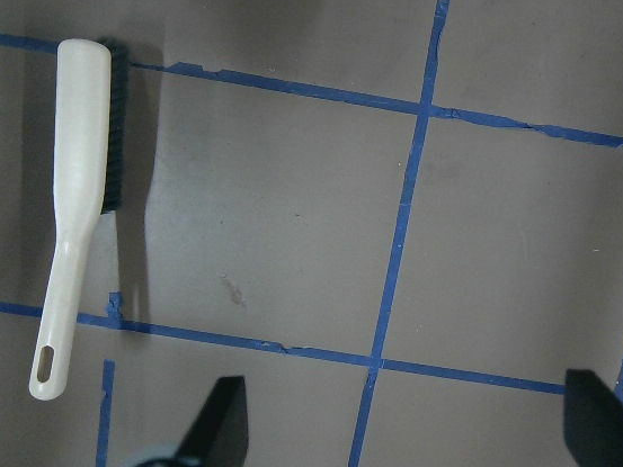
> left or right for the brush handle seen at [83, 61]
left
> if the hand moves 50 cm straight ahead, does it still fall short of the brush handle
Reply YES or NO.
NO
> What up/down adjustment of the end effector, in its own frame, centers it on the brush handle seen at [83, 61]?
13.3 cm up
